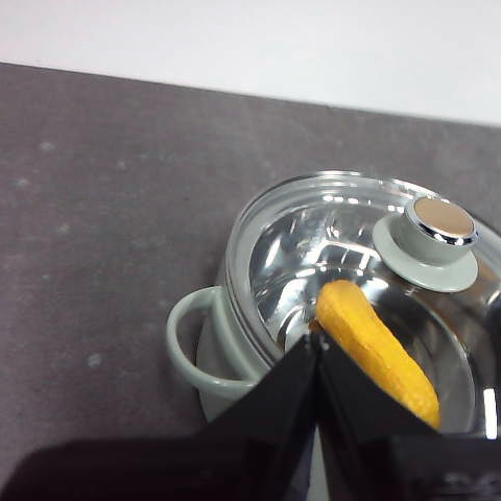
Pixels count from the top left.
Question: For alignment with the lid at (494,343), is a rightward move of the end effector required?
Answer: Yes

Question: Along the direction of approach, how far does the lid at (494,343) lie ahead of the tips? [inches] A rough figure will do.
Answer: Close to 8 inches.

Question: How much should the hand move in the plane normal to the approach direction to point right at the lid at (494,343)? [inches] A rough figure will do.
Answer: It's 5 inches right and 5 inches down in the gripper's frame.

